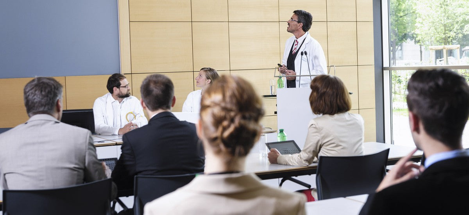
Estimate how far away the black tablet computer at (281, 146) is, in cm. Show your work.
Edges: (268, 149), (298, 146)
True size: about 22.3 cm
Apparent size = sqrt((298 - 268)^2 + (149 - 146)^2) = 30 px
Focal length: about 430 px
Distance from the camera = focal length * true size / apparent size = 430 * 22.3 / 30 = 319.6 cm
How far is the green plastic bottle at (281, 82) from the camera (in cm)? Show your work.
Edges: (280, 75), (280, 88)
True size: about 15.1 cm
Apparent size = 88 - 75 = 13 px
Distance from the camera = focal length * true size / apparent size = 430 * 15.1 / 13 = 499.5 cm
